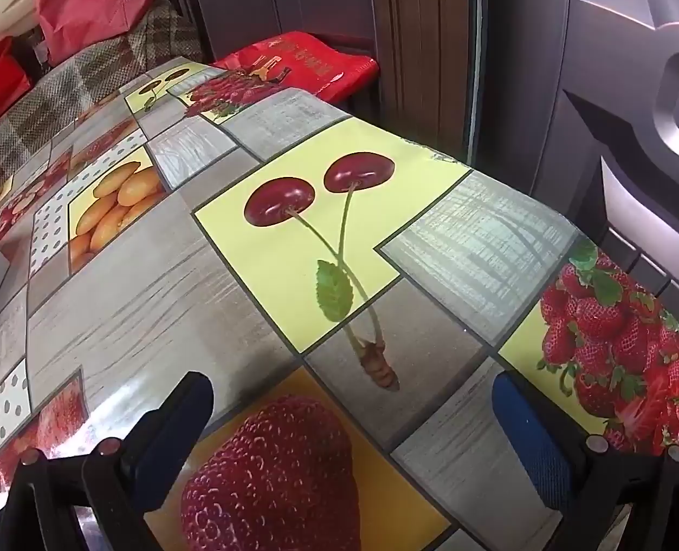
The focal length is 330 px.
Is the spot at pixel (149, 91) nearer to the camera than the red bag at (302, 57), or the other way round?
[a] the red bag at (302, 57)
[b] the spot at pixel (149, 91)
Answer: b
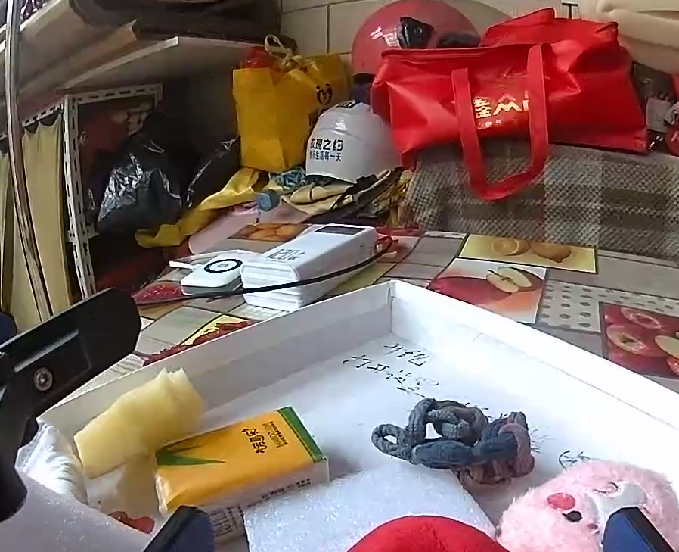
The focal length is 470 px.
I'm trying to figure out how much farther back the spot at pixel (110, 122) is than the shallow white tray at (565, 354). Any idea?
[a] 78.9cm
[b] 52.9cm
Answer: a
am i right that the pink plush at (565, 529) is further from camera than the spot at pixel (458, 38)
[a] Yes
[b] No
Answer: b
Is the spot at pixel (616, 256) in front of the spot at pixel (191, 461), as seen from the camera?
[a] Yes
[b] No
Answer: b
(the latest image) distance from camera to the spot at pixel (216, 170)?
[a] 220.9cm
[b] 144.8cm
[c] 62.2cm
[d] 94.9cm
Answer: d
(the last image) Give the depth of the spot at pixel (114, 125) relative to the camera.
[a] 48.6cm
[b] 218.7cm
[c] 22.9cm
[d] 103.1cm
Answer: d
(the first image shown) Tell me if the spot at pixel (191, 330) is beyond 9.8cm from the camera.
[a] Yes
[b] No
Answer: a
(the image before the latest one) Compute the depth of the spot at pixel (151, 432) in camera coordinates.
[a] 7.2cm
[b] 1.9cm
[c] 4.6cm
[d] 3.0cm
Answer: a
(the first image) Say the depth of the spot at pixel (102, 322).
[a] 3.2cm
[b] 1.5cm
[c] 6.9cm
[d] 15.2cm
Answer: d
